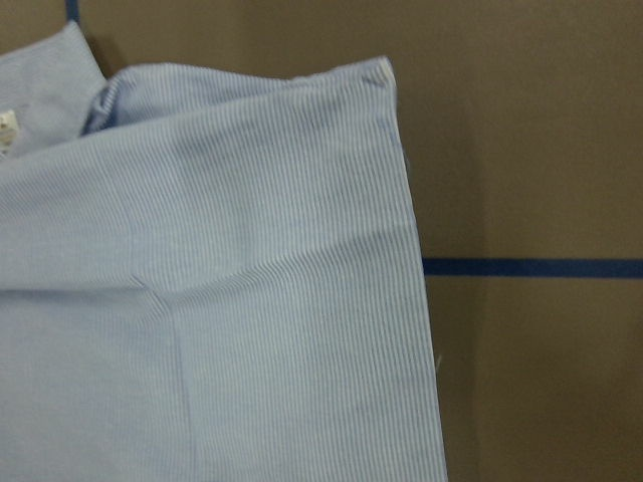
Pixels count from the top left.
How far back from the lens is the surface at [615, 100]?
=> 8.6 in
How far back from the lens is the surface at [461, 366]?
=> 9.8 in
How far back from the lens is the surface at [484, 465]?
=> 9.9 in
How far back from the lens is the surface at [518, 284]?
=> 9.4 in
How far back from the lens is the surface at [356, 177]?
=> 9.4 in
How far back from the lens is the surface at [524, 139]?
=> 9.0 in
